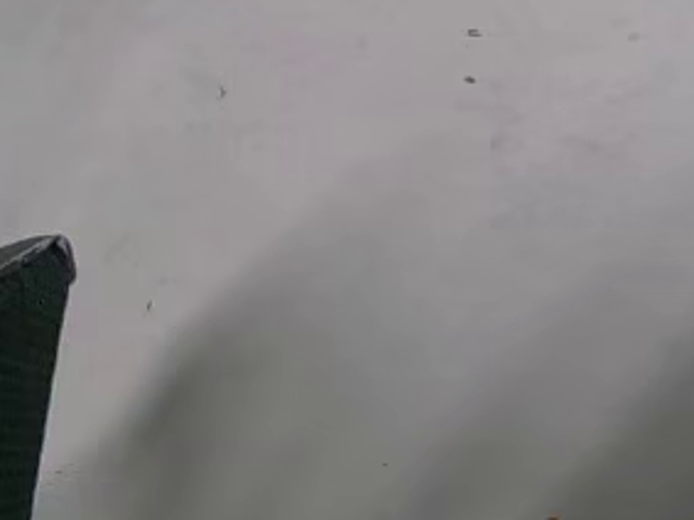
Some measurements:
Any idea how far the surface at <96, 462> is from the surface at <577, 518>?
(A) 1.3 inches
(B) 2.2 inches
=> B
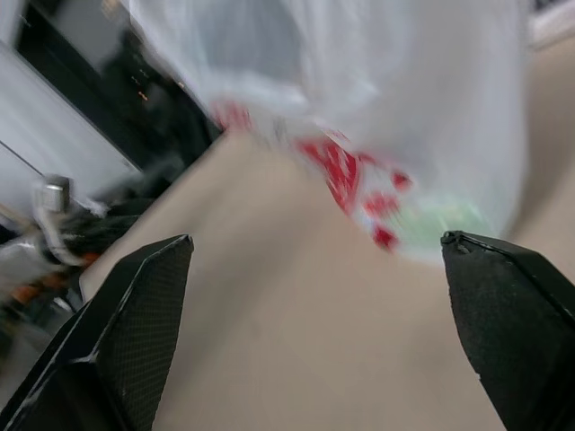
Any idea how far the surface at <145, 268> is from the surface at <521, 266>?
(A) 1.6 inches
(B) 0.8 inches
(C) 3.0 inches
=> C
